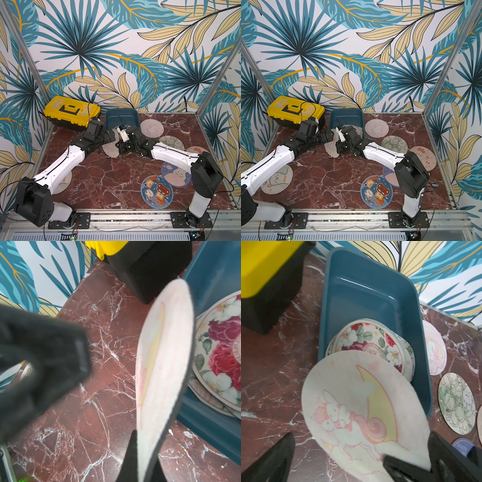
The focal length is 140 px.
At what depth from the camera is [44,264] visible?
18.20 inches

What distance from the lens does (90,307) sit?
1.345ft

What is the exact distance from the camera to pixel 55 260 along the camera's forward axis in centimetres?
47.4

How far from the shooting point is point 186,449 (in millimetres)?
189

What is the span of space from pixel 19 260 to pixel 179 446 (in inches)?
23.00

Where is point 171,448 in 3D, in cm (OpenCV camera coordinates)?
(7.9, 12.4, 19.9)

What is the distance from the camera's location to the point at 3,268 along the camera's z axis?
1.358 ft

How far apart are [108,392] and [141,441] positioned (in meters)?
0.223

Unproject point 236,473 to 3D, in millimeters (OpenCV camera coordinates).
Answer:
(146, 132, 153)

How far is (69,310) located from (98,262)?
0.594 feet

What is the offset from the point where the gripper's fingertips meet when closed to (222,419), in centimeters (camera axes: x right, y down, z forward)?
(12.7, 2.5, 7.5)

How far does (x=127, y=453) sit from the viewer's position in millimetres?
74

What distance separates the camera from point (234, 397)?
16.0 centimetres

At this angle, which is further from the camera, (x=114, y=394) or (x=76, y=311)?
(x=76, y=311)

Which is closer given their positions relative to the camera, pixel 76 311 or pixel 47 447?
pixel 47 447

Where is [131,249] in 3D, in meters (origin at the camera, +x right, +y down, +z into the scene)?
(0.018, -0.155, 0.197)

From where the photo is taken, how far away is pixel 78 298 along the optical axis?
0.453 metres

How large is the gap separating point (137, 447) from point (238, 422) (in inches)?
6.87

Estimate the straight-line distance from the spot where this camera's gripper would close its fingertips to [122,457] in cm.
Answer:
17.4

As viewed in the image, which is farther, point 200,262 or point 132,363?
point 132,363

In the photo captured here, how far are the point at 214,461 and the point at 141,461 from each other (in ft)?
0.585

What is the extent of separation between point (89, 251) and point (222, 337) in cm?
55.6

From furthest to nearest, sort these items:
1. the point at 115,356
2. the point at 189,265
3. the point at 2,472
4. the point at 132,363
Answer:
the point at 2,472 → the point at 115,356 → the point at 132,363 → the point at 189,265

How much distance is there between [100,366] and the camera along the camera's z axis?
32.2 centimetres

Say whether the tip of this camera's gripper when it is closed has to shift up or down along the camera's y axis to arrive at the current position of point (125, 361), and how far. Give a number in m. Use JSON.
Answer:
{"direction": "up", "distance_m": 0.050}

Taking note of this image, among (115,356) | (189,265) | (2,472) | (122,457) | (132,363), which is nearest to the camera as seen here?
(189,265)

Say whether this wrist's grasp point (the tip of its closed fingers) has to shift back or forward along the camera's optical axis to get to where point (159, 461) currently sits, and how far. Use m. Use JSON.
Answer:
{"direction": "back", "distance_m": 0.029}
